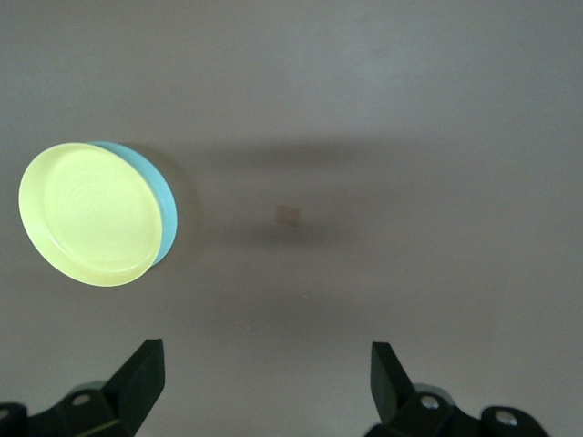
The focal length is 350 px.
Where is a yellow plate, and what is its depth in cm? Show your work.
Position in the image: (89, 211)
Endpoints: (35, 158), (146, 270)
Apparent size = √((146 - 35)² + (270 - 158)²) = 158 px
True size ≈ 18.7 cm
Distance from the camera = focal length × true size / apparent size = 350 × 18.7 / 158 = 41.4 cm
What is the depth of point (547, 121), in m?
0.38
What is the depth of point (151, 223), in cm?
44.8
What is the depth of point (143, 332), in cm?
52.9
